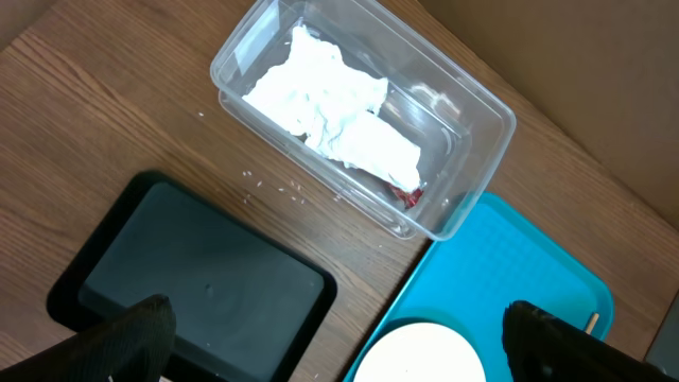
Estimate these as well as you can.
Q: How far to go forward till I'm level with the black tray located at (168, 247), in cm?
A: About 27.0 centimetres, forward only.
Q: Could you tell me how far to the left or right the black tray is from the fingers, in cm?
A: My estimate is 20.9 centimetres left.
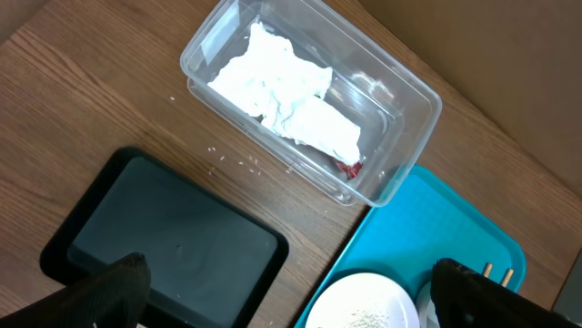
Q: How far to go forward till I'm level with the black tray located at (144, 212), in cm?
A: About 27.2 centimetres, forward only.
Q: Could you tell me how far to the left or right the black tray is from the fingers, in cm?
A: My estimate is 21.0 centimetres left.
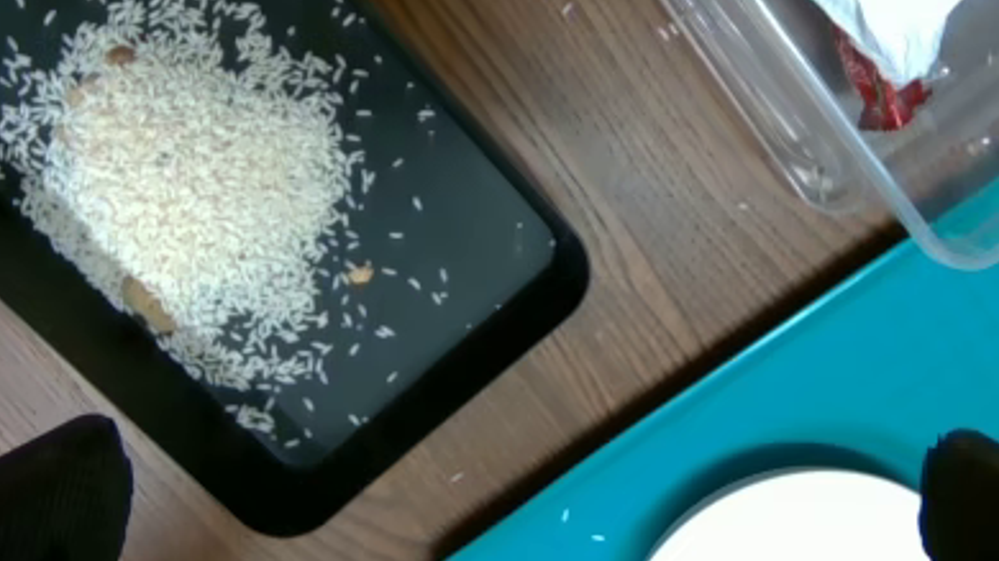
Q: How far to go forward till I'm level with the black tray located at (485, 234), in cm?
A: About 25.1 centimetres, forward only.
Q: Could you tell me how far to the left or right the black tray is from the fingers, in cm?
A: My estimate is 2.1 centimetres left.
